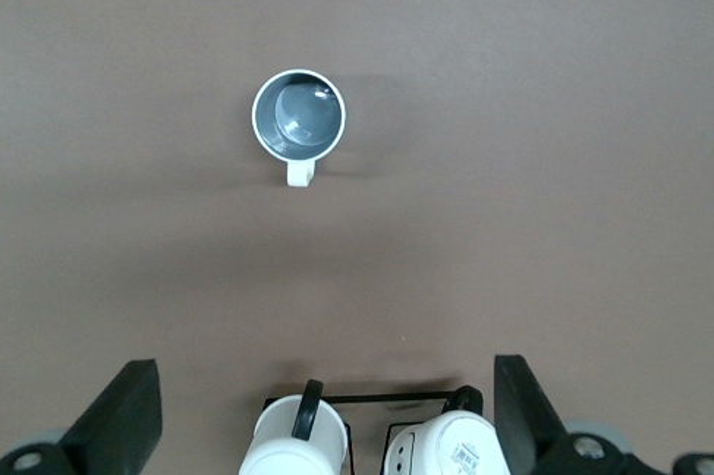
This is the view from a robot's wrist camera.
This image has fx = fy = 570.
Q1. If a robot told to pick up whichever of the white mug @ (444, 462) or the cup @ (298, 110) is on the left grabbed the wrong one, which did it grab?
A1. the white mug

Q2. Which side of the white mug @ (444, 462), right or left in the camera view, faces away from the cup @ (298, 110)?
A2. right

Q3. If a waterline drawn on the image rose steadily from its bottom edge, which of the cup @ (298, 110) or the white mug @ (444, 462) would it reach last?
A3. the cup

